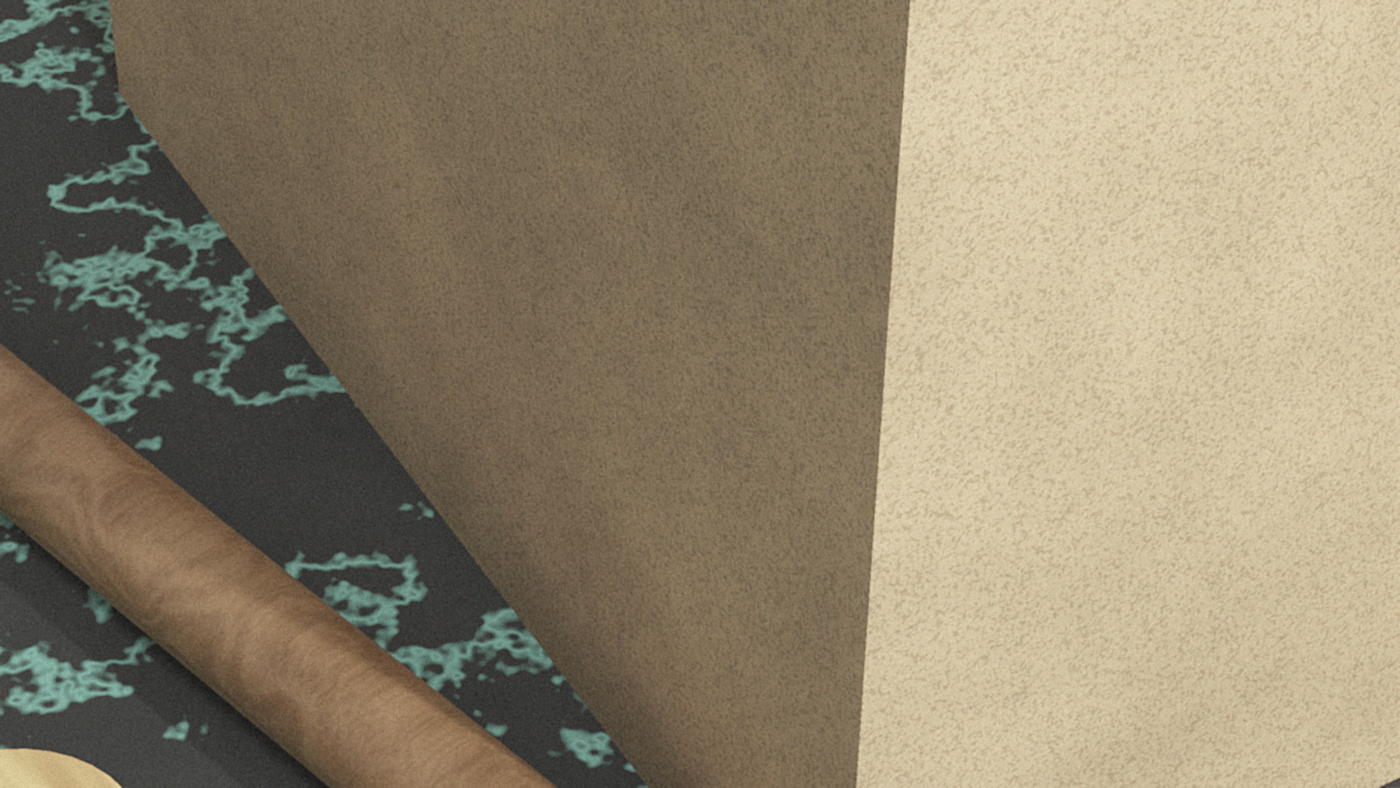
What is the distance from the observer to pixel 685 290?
1.839 feet

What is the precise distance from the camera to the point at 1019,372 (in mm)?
525

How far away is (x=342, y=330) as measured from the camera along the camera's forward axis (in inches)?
28.20

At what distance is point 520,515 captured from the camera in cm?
66.1

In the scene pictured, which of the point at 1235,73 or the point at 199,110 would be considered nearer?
the point at 1235,73

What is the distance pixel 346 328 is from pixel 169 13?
0.084 meters

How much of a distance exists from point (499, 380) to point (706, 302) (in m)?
0.100

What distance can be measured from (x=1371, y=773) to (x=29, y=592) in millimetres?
251

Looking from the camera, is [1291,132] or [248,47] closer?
[1291,132]

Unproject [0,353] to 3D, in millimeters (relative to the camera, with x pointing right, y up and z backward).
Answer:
(-135, 8, -698)

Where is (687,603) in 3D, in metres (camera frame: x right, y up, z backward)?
(-0.002, -0.035, -0.603)

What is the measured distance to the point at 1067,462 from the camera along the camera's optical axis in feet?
1.784

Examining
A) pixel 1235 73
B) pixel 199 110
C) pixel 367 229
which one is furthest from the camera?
pixel 199 110

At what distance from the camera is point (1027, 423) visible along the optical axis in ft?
1.748

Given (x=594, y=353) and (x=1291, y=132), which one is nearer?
(x=1291, y=132)

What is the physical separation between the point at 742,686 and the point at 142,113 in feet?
0.845

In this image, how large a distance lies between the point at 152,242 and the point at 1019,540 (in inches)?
10.75

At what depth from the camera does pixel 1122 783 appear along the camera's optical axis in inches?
23.87

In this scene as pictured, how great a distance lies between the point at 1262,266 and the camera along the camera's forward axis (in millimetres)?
540

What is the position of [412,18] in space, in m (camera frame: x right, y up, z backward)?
(-0.050, 0.065, -0.625)

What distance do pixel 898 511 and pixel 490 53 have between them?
12.0 centimetres

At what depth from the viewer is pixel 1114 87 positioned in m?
0.497

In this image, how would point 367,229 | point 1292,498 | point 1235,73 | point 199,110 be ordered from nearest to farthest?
point 1235,73, point 1292,498, point 367,229, point 199,110
